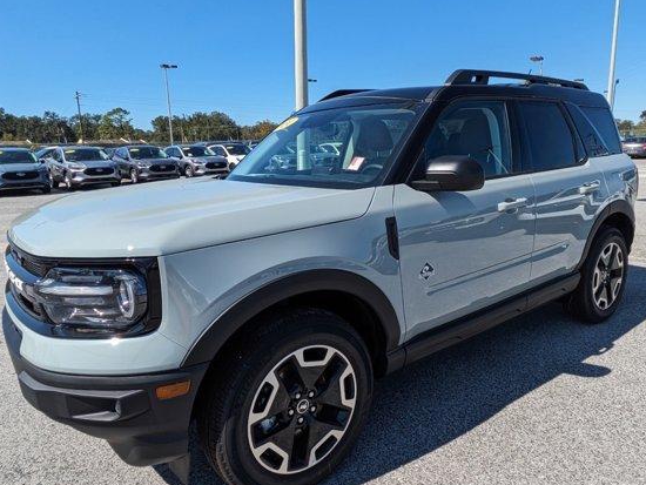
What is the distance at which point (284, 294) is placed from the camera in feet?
6.79

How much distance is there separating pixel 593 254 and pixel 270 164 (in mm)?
2724

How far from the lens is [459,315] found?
2924mm

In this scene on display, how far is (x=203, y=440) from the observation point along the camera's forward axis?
2.10m

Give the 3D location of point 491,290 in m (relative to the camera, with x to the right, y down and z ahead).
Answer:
(1.06, 0.30, 3.08)

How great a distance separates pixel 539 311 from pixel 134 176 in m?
21.6

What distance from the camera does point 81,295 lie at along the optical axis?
6.02 feet

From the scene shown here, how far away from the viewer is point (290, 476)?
226cm

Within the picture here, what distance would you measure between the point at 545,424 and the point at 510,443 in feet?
1.00

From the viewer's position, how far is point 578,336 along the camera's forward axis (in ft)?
13.0

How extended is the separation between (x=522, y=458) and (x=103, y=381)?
2.00 m

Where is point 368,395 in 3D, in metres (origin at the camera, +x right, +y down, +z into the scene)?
(0.23, 0.77, 2.49)

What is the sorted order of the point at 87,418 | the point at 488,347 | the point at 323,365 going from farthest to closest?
the point at 488,347, the point at 323,365, the point at 87,418

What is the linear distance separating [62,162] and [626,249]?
21.4m

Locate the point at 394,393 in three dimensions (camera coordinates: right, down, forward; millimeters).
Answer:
(457, 973, 3182)

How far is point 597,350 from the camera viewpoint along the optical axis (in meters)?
3.69

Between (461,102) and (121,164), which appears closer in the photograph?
(461,102)

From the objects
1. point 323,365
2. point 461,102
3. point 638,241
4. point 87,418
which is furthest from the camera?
point 638,241

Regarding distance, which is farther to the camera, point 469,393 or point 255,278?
point 469,393

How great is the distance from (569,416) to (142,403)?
2.34 meters

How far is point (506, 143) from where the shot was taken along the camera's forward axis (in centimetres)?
326

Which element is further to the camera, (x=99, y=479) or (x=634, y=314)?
(x=634, y=314)

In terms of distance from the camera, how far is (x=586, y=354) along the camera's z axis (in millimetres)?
3625
